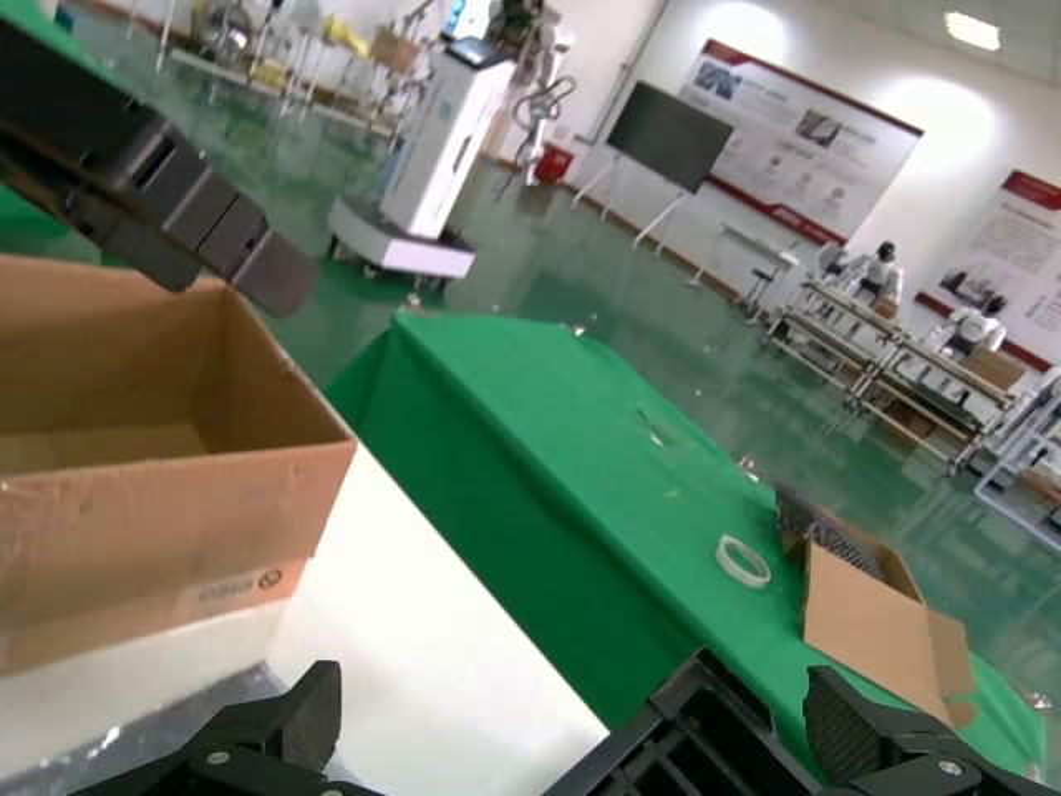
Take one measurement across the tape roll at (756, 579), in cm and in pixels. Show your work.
Real span ~ 9.1 cm
Opposite edges: (718, 544), (767, 584)
Span in the image = sqrt((767 - 718)**2 + (584 - 544)**2) = 63 px
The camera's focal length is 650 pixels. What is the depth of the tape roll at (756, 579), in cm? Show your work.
Depth = focal length * real span / span in the image = 650 * 9.1 / 63 = 93.9 cm
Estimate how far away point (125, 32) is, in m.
4.70
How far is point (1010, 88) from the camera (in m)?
5.94
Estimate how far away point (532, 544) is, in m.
0.97
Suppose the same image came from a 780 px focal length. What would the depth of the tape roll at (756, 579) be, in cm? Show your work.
Depth = focal length * real span / span in the image = 780 * 9.1 / 63 = 112.7 cm
